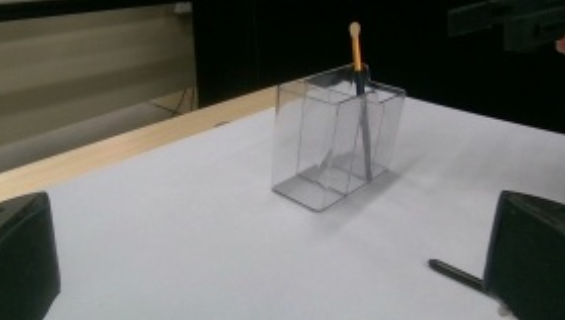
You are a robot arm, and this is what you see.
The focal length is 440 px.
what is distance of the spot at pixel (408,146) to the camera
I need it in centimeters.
It's roughly 53.3 centimeters from the lens.
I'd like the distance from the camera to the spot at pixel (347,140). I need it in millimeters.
I'd say 380 millimeters.
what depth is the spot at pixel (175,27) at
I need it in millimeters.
I'd say 1833 millimeters.
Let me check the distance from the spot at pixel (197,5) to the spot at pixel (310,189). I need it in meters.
Straight line: 1.142 meters.
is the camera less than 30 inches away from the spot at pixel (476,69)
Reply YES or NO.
NO
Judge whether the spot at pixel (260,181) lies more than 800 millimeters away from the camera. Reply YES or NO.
NO
